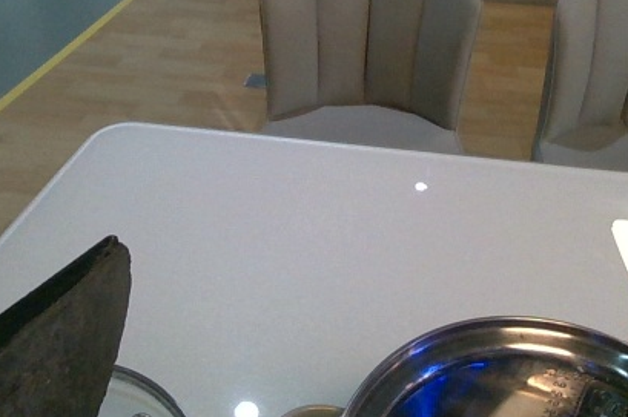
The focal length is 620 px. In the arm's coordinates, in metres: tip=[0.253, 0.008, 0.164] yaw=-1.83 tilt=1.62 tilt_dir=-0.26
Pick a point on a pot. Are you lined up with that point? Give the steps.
Pot: at (493, 402)
Spot straight below the gripper: below the picture
Error right in the picture: about 0.103 m
Error up in the picture: about 0.176 m
Picture right, in the arm's axes = (cos(yaw), sin(yaw)) = (cos(-1.83), sin(-1.83)) = (-0.256, -0.967)
Picture up, in the arm's axes = (-sin(yaw), cos(yaw)) = (0.967, -0.256)
Move = error right * picture right + error up * picture up = 0.103 * (-0.256, -0.967) + 0.176 * (0.967, -0.256) = (0.144, -0.145) m
Target = tip + move = (0.253, 0.008) + (0.144, -0.145) = (0.397, -0.137) m
Length of the move = sqrt(0.144^2 + (-0.145)^2) = 0.204 m
Lined up (within 0.02 m)? 0.204 >= 0.02, so no
